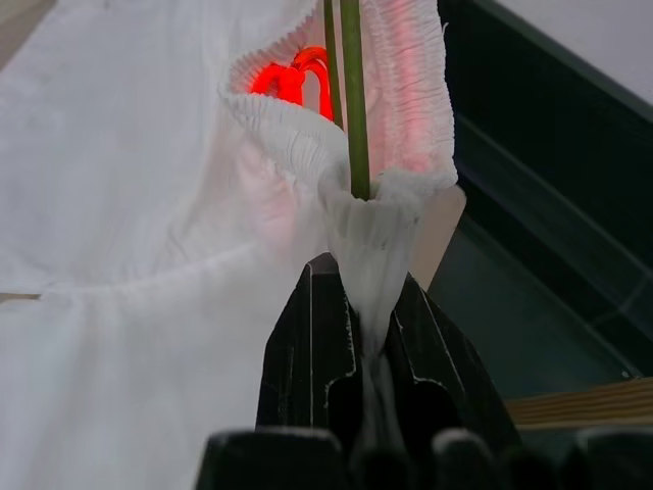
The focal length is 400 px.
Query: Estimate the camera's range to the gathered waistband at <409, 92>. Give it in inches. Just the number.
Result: 4.3
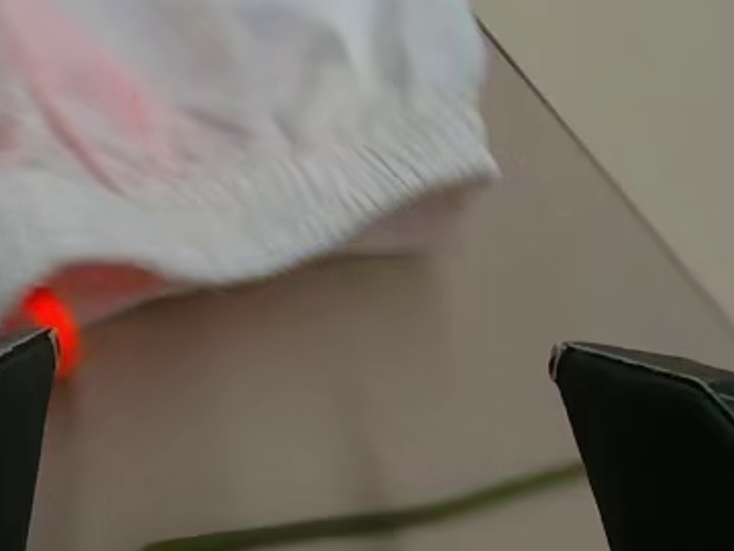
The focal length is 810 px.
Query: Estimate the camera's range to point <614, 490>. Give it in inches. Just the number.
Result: 3.6
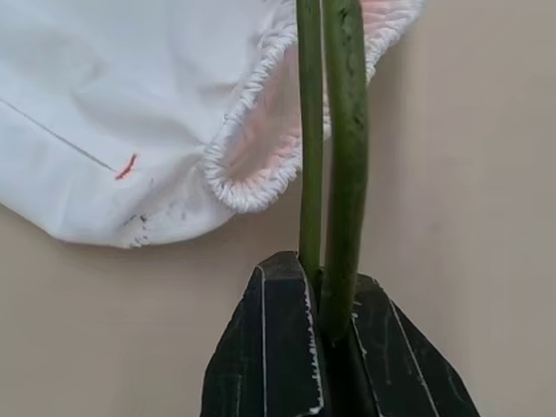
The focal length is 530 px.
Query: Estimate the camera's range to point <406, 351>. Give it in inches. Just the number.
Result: 2.6
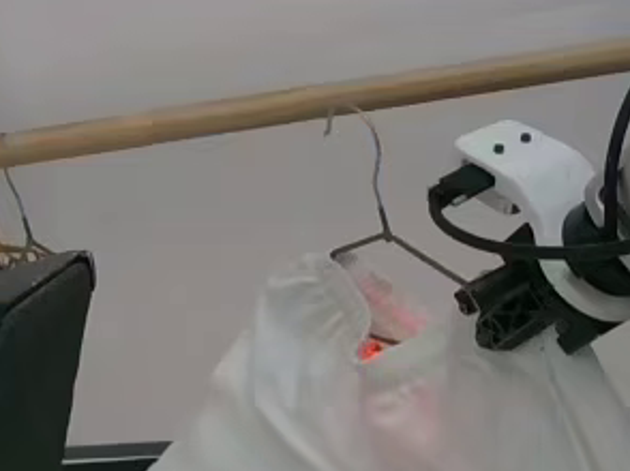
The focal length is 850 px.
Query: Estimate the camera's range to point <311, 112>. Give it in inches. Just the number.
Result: 27.2
